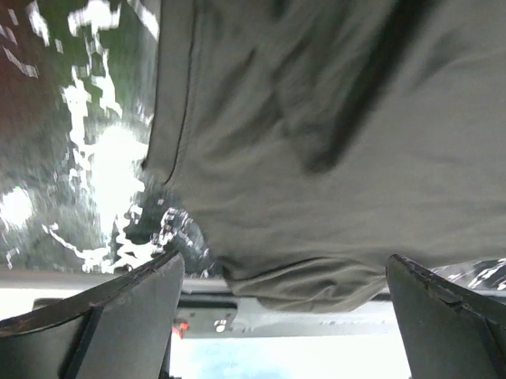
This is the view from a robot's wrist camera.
I need to move sideways to line up with the black cloth at [364, 128], and the move is 4.9cm to the right.
Counting only the direction the gripper points, the black cloth at [364, 128] is ahead of the jaw tips by 10.9cm.
